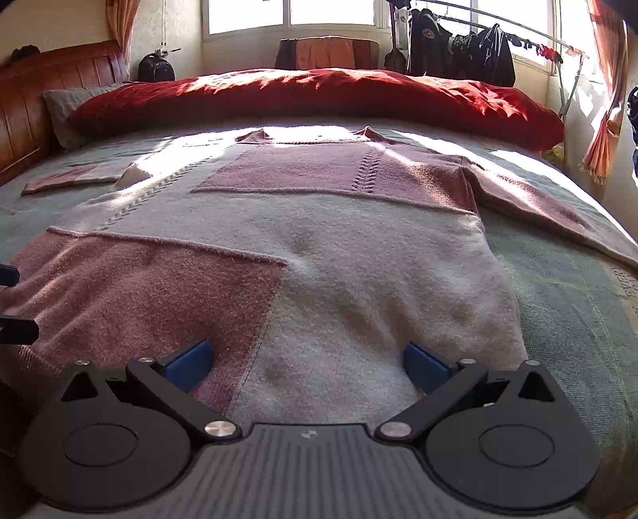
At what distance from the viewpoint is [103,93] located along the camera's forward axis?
942mm

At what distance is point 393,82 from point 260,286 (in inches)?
29.42

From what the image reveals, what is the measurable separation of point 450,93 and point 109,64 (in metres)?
1.761

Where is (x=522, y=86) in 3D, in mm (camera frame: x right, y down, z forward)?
(1828, -1606, 1657)

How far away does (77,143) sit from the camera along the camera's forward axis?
86.2 cm

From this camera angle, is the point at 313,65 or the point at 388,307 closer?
the point at 388,307

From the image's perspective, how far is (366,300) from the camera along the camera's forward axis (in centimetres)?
16.3

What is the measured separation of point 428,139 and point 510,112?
1.310 ft

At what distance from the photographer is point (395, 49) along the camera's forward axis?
1.495 meters

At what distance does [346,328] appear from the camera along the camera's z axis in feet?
0.492

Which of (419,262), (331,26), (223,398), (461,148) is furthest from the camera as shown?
(331,26)

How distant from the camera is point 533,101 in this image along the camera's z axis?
613 mm

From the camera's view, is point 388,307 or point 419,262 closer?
point 388,307

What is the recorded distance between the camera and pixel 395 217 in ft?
0.741

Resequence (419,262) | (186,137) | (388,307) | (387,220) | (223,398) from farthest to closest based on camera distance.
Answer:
(186,137) → (387,220) → (419,262) → (388,307) → (223,398)

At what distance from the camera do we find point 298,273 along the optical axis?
17.7 cm

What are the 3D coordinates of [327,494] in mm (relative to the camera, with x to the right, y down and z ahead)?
(3, 37, 39)

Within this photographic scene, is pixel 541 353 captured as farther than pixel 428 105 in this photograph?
No

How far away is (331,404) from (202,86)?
3.152 feet

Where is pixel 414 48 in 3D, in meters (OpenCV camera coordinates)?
(0.556, -1.191, 1.163)

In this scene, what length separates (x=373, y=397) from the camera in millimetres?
121

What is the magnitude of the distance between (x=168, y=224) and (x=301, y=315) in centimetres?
15.1

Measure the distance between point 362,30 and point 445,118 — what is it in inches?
75.59
